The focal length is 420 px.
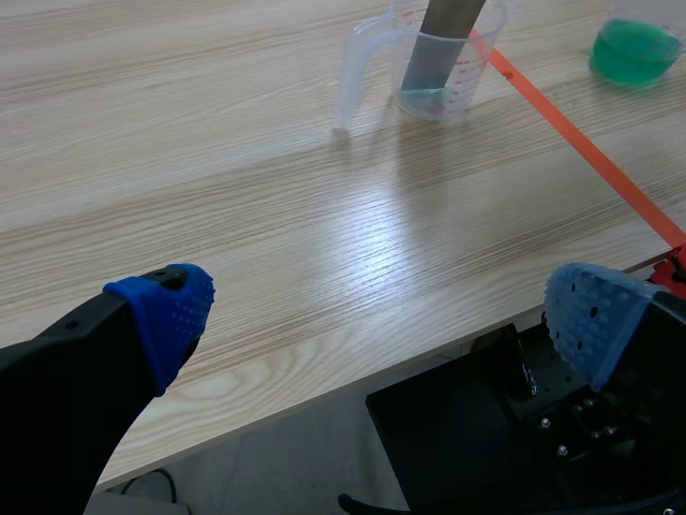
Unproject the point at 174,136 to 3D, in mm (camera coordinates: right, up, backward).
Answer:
(-151, 113, -368)

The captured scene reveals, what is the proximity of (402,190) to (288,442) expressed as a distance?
70.3cm

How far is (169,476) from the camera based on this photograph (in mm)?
836

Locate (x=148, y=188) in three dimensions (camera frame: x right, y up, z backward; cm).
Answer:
(-15.9, 6.2, -33.7)

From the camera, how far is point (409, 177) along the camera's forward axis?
0.349m

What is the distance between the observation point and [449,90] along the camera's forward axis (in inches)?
13.93

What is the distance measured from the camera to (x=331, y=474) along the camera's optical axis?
2.770ft

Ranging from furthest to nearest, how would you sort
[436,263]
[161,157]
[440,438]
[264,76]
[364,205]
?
[440,438] → [264,76] → [161,157] → [364,205] → [436,263]

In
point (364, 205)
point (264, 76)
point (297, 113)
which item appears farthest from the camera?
point (264, 76)

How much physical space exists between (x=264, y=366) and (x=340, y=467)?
68.3cm

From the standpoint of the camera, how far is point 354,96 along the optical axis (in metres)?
0.355

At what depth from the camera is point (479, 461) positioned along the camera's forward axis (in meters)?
0.445

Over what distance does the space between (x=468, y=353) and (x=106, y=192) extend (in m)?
0.416

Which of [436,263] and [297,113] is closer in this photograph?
[436,263]

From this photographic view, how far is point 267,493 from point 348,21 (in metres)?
0.820

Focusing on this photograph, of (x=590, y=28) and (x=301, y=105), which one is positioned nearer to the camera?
(x=301, y=105)

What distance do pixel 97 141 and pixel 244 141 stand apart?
0.421ft

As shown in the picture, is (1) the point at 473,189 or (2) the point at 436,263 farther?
(1) the point at 473,189

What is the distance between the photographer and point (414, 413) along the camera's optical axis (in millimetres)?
476

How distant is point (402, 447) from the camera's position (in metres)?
0.461

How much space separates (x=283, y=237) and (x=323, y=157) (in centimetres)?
8.8

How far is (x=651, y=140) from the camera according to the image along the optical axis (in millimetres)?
379

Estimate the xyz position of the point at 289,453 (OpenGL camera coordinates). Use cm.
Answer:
(-11.6, -38.6, -86.4)
